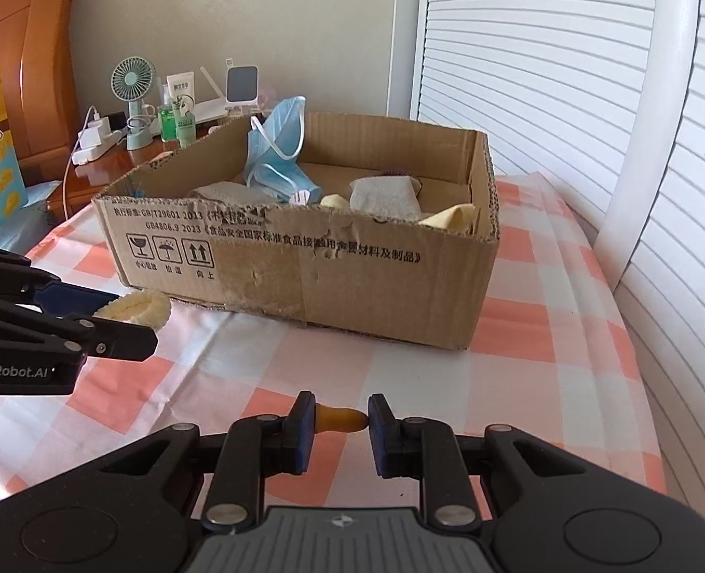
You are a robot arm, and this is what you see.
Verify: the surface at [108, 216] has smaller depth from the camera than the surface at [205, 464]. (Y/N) N
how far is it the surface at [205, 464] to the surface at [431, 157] Straight line: 37.5 centimeters.
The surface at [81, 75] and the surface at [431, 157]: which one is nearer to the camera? The surface at [431, 157] is in front.
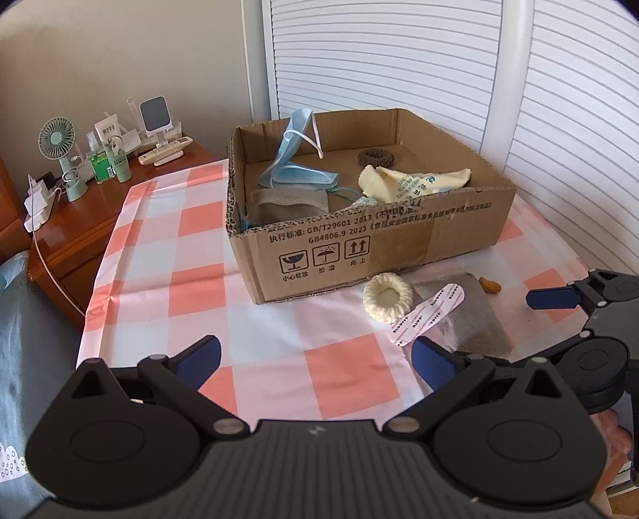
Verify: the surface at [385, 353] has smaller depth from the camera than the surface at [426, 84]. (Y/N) Y
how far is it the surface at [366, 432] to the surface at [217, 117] Straight line: 102.6 centimeters.
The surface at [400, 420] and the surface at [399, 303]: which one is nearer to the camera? The surface at [400, 420] is in front.
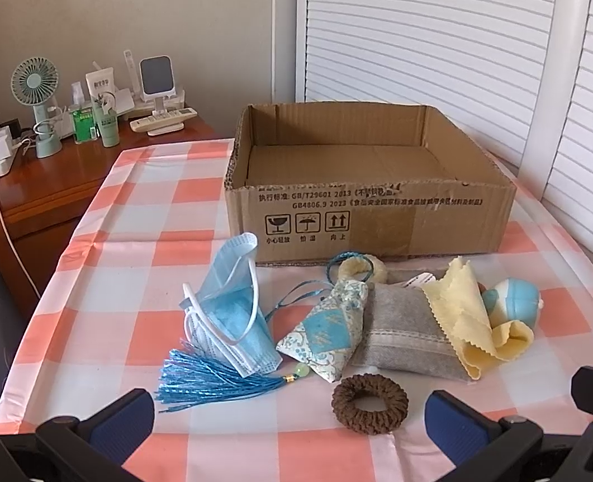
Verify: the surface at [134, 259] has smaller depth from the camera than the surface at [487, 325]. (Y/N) N
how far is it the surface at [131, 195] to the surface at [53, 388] Straight line: 27.0 centimeters.
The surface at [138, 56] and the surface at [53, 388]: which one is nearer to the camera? The surface at [53, 388] is in front.
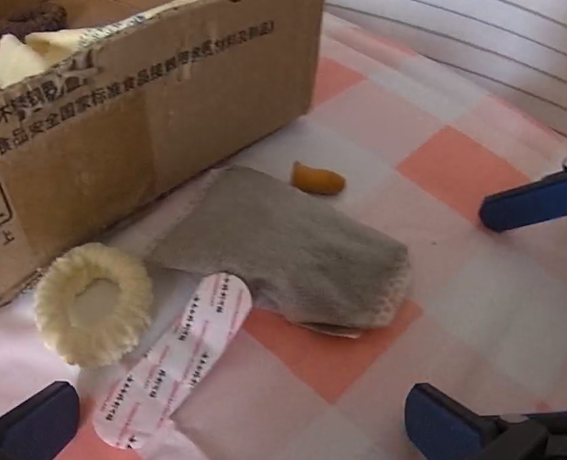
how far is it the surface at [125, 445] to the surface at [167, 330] Straight line: 4.4 centimeters.
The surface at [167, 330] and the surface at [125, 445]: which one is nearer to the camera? The surface at [125, 445] is in front.
